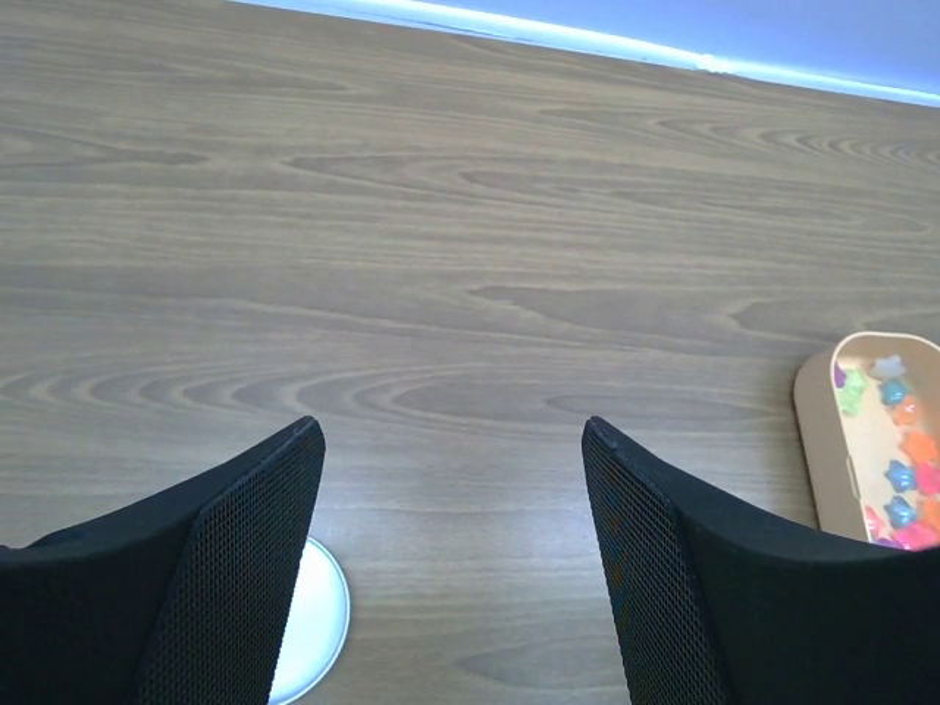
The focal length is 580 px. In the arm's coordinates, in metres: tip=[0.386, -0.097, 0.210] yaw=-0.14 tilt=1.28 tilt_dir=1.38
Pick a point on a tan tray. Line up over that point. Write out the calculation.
Tan tray: pixel (846, 495)
Where the gripper would land: (405, 525)
Error right in the image ≈ 0.250 m
Error up in the image ≈ 0.015 m
Image right, in the arm's axes = (cos(yaw), sin(yaw)) = (cos(-0.14), sin(-0.14)) = (0.990, -0.140)
Image up, in the arm's axes = (-sin(yaw), cos(yaw)) = (0.140, 0.990)
Move = error right · image right + error up · image up = 0.250 · (0.990, -0.140) + 0.015 · (0.140, 0.990) = (0.250, -0.020) m
New position = tip + move = (0.386, -0.097) + (0.250, -0.020) = (0.636, -0.117) m
Length of the move = √(0.250² + (-0.020)²) = 0.251 m
Lined up before the move (within 0.02 m)? 0.251 ≥ 0.02, so no
